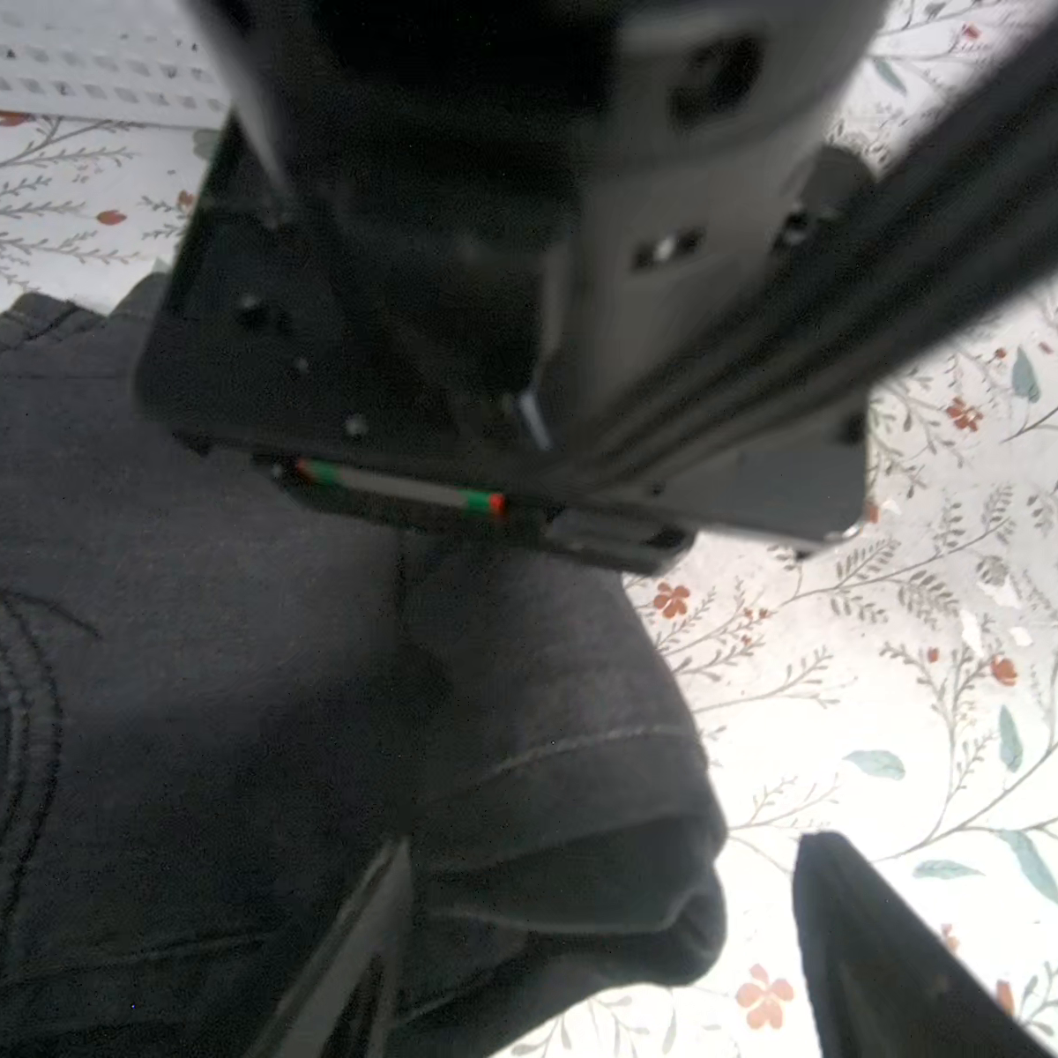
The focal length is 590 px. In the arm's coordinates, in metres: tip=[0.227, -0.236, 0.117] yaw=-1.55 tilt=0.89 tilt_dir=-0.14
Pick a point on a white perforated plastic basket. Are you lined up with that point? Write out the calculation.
White perforated plastic basket: at (45, 56)
Where the gripper would land if lowered vertically: (533, 832)
Offset right in the picture ≈ -0.196 m
Offset up in the picture ≈ 0.249 m
Picture right, in the arm's axes = (cos(yaw), sin(yaw)) = (cos(-1.55), sin(-1.55)) = (0.021, -1.000)
Picture up, in the arm's axes = (-sin(yaw), cos(yaw)) = (1.000, 0.021)
Move = offset right * picture right + offset up * picture up = -0.196 * (0.021, -1.000) + 0.249 * (1.000, 0.021) = (0.245, 0.201) m
Target = tip + move = (0.227, -0.236) + (0.245, 0.201) = (0.472, -0.035) m
Distance to move = sqrt(0.245^2 + 0.201^2) = 0.317 m
Lined up (within 0.02 m)? 0.317 >= 0.02, so no
